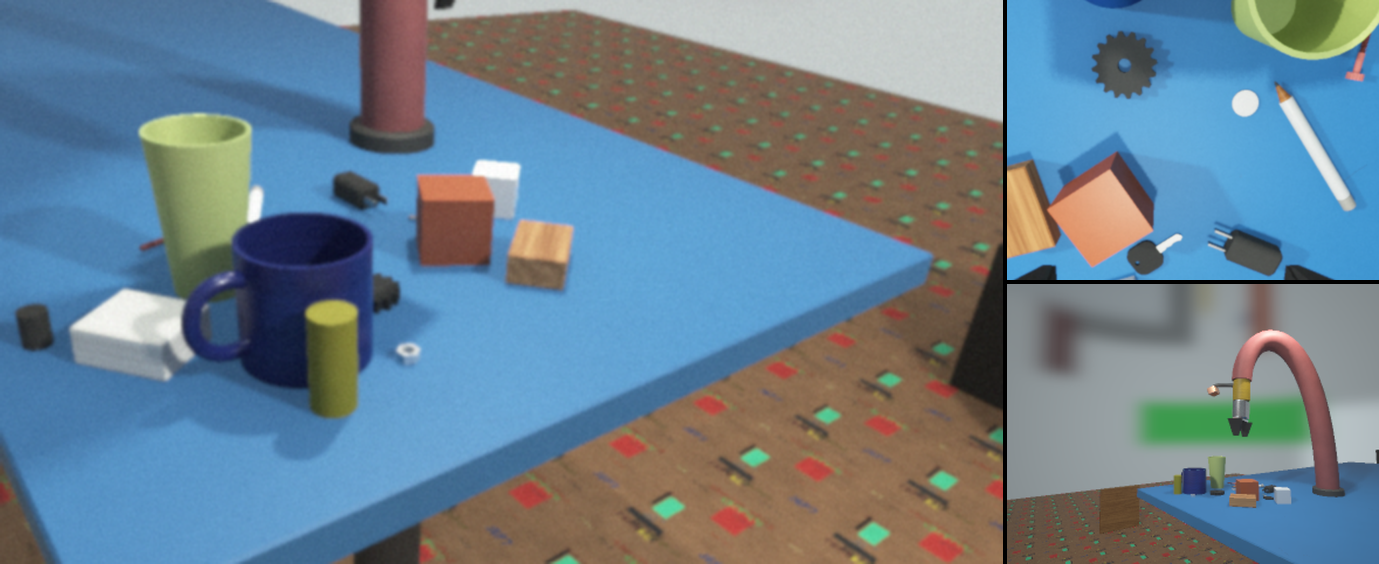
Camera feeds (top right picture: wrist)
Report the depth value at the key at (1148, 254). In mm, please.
approx. 354 mm
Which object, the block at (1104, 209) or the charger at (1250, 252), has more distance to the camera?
the charger
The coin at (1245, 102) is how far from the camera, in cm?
approx. 34 cm
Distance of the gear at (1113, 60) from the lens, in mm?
approx. 314 mm
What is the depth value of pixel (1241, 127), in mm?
approx. 341 mm
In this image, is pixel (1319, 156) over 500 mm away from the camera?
no
